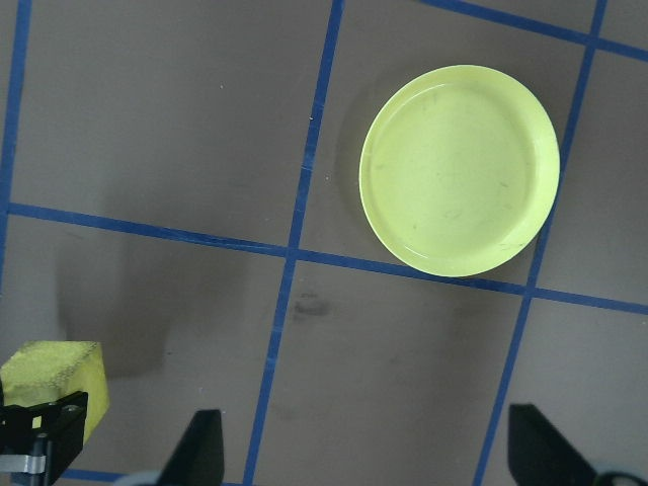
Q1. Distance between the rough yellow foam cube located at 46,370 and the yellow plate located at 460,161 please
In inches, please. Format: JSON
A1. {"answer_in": 14.6}

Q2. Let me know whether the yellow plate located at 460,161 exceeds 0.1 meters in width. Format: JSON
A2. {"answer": true}

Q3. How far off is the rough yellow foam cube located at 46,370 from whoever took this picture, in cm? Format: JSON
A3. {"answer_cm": 32.5}

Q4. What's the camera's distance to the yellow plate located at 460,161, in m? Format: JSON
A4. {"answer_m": 0.426}

